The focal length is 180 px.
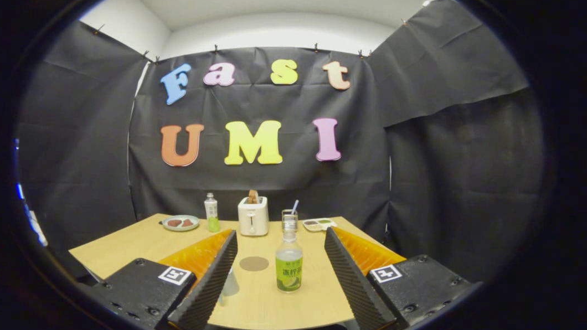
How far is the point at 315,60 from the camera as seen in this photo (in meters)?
1.113

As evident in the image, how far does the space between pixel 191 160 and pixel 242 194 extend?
1.320 feet

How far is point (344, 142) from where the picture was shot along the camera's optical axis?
42.89 inches

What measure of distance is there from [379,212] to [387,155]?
1.424ft

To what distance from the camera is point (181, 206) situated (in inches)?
37.04

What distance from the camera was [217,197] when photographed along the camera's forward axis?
0.987 metres

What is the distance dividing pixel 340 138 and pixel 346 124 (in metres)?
0.111

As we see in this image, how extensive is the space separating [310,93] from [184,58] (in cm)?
111.6

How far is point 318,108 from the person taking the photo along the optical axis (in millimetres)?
1090

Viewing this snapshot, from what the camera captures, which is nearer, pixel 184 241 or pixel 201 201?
pixel 184 241

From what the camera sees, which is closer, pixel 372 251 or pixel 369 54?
pixel 372 251

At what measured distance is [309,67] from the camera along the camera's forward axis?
110.2 centimetres

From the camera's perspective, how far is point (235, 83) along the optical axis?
3.414 feet

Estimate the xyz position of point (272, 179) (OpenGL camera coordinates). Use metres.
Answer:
(-0.121, -0.099, -1.040)

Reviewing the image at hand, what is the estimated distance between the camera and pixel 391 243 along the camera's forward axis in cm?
95.7

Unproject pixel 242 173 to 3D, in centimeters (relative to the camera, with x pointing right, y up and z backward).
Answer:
(-29.7, -5.9, -102.3)

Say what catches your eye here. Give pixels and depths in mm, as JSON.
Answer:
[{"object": "bottle", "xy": [289, 264], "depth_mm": 310}, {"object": "coaster", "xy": [253, 264], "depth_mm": 477}, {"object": "cup", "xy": [230, 284], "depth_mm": 310}]

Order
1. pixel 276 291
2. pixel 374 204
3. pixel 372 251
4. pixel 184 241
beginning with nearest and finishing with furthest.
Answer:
pixel 372 251 < pixel 276 291 < pixel 184 241 < pixel 374 204
